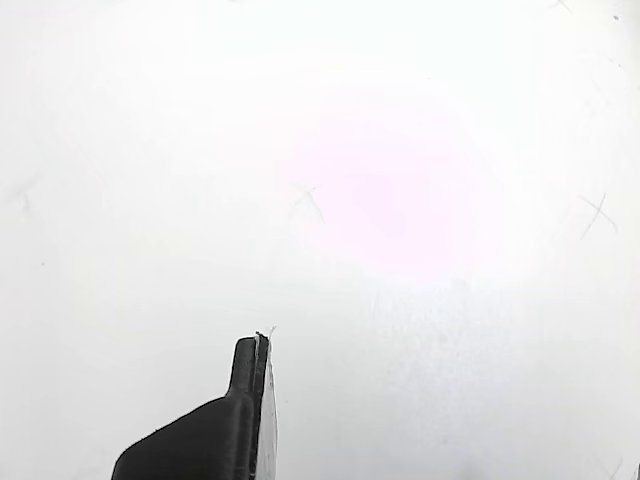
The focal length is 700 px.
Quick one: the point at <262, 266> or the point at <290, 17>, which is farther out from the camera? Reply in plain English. Given the point at <290, 17> and the point at <262, 266>, the farther one from the lens is the point at <290, 17>.
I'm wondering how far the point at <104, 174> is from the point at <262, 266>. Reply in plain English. Taking depth into account, the point at <262, 266> and the point at <104, 174> are 6.3 centimetres apart.
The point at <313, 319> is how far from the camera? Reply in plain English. The point at <313, 319> has a depth from the camera of 20.2 centimetres.
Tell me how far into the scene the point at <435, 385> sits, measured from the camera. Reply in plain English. The distance between the lens and the point at <435, 385> is 19.6 centimetres.
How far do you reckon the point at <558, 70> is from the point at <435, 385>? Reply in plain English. Taking depth into account, the point at <558, 70> and the point at <435, 385> are 12.9 centimetres apart.
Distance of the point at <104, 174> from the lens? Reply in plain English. In this image, the depth of the point at <104, 174> is roughly 21.6 centimetres.
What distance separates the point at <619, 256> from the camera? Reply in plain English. The camera is separated from the point at <619, 256> by 21.5 centimetres.
